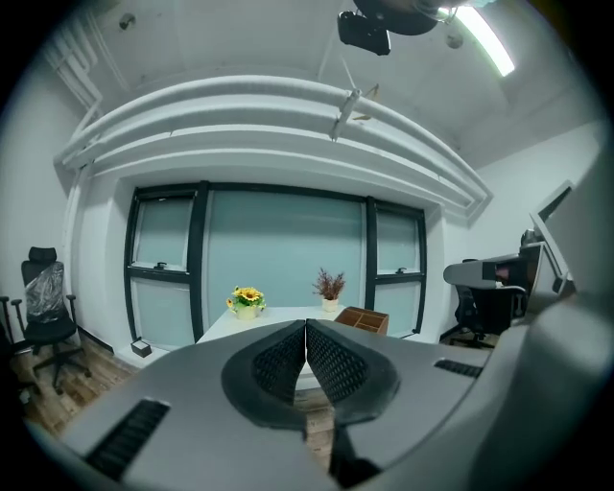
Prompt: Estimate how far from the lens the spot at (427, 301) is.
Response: 59.7in, roughly.

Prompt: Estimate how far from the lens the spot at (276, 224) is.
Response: 52.4in, roughly.

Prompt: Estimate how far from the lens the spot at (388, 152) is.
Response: 43.6in, roughly.

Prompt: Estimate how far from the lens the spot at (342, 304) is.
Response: 55.6in, roughly.

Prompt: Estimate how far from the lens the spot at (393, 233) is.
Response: 63.5in, roughly.

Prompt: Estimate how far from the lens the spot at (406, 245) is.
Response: 65.0in, roughly.

